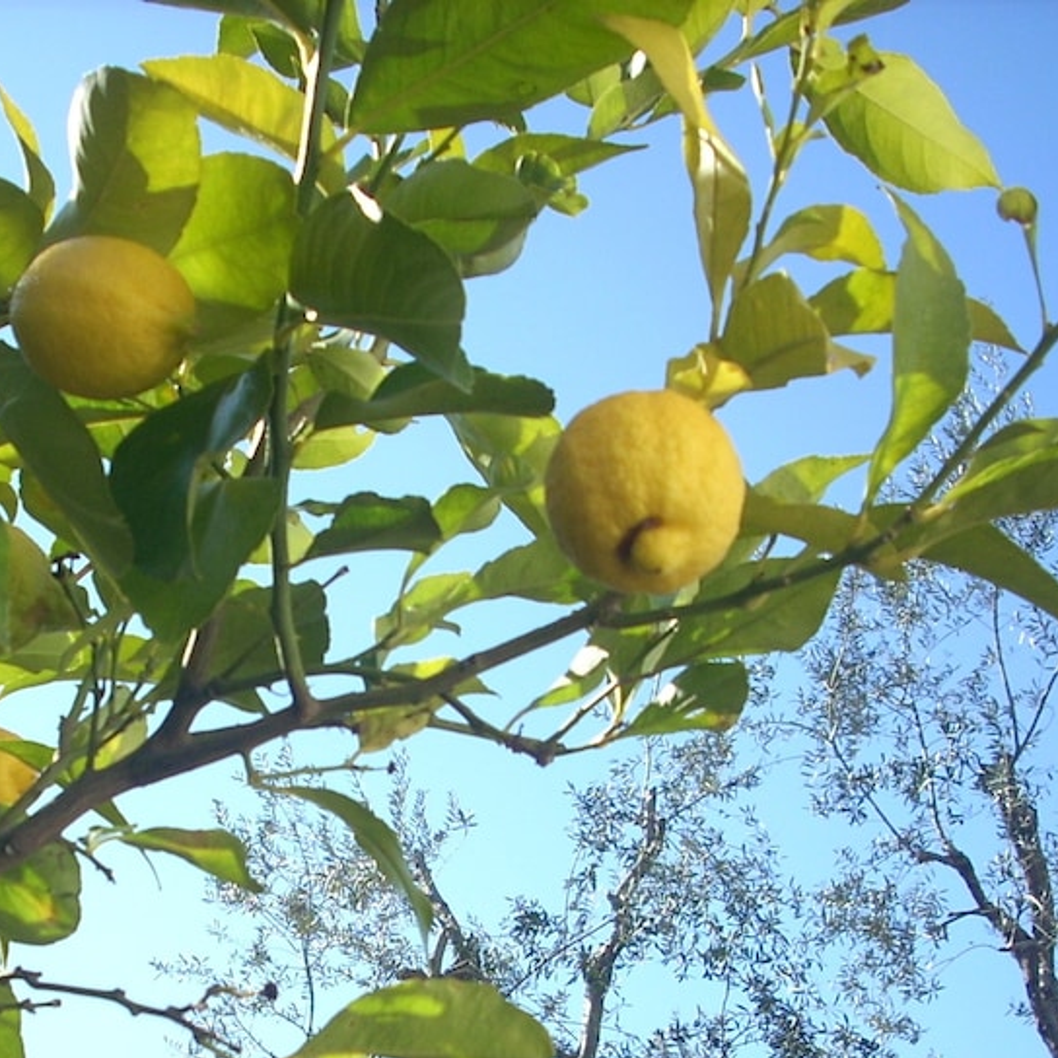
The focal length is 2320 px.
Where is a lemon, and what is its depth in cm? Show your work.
Position in the image: (644, 491)
Edges: (631, 393), (658, 594)
Span in pixels = √((658 - 631)² + (594 - 393)²) = 203 px
Real span ≈ 6.4 cm
Distance from the camera = focal length · real span / span in pixels = 2320 · 6.4 / 203 = 73.1 cm
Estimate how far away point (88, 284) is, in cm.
76.7
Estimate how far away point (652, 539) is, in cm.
72.5
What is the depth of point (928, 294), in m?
0.762
